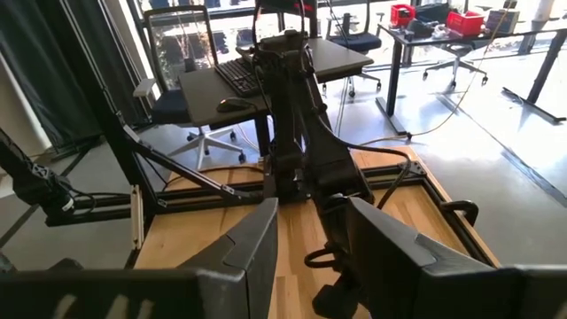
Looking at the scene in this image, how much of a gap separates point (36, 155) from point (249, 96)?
265.2 cm

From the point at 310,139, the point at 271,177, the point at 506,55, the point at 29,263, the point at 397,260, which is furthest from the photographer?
the point at 506,55

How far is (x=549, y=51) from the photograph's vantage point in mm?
2710

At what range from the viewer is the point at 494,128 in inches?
105.32

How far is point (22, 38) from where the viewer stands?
7.484ft

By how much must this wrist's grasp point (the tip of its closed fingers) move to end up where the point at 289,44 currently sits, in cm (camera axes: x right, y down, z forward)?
(-0.9, -21.0, 36.4)

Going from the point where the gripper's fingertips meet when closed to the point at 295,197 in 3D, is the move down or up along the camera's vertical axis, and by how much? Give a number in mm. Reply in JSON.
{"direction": "down", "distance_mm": 78}

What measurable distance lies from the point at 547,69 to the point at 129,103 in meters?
4.150

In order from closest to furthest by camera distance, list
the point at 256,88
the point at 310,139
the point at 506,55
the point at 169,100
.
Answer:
1. the point at 310,139
2. the point at 256,88
3. the point at 169,100
4. the point at 506,55

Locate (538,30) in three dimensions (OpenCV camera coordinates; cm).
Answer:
(195.2, -101.8, 222.1)

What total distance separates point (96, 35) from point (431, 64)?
157.51 inches

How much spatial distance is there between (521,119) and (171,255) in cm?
336.0

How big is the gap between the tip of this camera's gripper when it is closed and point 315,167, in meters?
0.309

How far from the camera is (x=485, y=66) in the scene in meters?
3.701

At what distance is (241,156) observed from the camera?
2307 millimetres

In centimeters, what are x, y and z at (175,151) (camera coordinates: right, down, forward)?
(-96.8, -7.4, 245.3)

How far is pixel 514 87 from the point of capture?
323.1cm

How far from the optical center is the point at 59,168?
2.539 m

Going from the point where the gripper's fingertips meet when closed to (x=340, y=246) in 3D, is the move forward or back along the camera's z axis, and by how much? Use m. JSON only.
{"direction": "forward", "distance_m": 0.304}

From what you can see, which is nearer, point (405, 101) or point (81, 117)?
point (81, 117)

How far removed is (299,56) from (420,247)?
436 mm

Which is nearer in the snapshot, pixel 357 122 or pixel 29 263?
pixel 29 263

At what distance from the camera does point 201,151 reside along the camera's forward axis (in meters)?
2.330

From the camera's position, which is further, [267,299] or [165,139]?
[165,139]

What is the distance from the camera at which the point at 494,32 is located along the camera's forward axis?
214.6 cm

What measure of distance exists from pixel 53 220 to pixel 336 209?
776 millimetres

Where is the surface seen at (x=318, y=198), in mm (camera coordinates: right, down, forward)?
(44, 55, 423)
